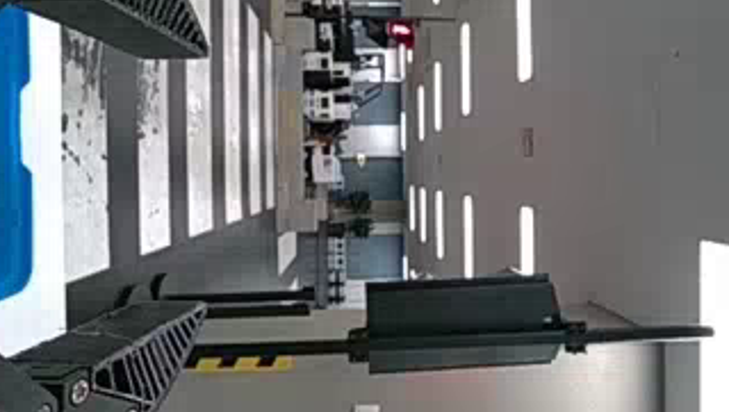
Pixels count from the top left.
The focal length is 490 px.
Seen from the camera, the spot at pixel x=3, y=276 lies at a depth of 1.5 feet.
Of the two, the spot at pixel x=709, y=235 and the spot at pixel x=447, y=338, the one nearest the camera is the spot at pixel x=447, y=338.
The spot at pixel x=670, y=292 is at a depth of 8.0 feet.
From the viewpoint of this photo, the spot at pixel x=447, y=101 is 26.4 feet away.
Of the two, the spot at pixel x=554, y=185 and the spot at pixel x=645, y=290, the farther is the spot at pixel x=554, y=185.
